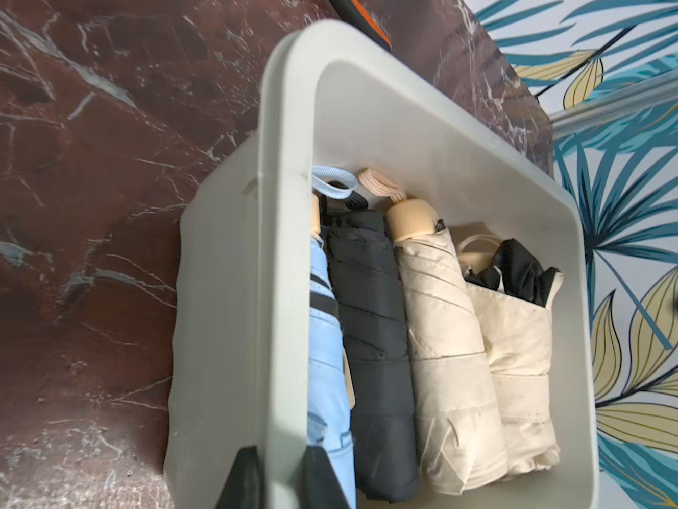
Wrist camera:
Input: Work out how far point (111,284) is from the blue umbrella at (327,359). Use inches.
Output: 5 inches
